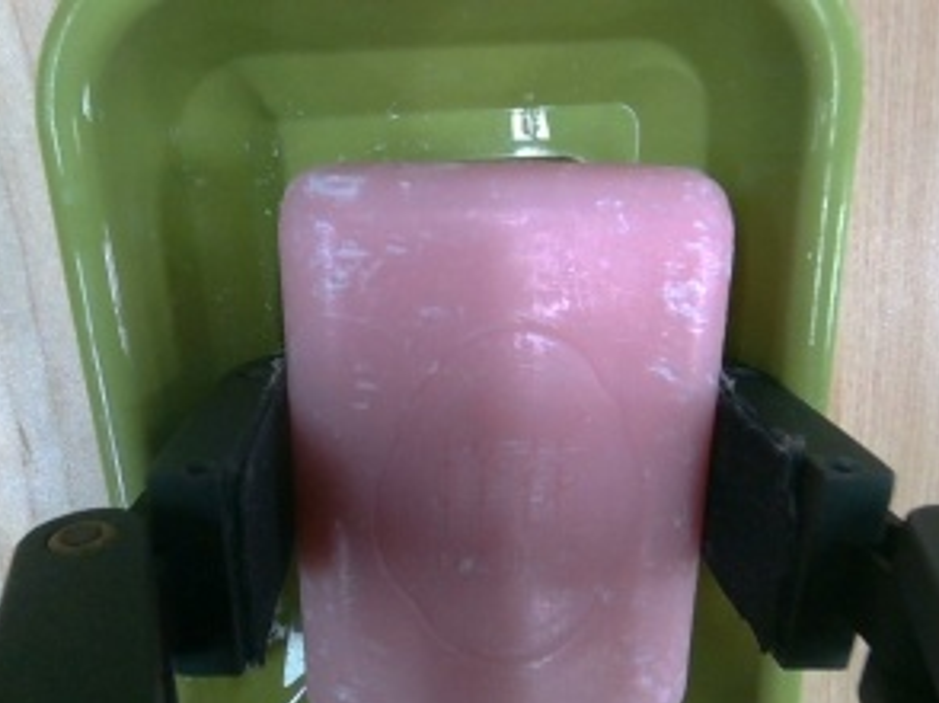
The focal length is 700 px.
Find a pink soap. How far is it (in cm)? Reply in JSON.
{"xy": [503, 289], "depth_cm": 6.4}
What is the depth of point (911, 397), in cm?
12.8
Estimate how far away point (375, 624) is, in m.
0.074
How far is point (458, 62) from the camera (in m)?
0.097
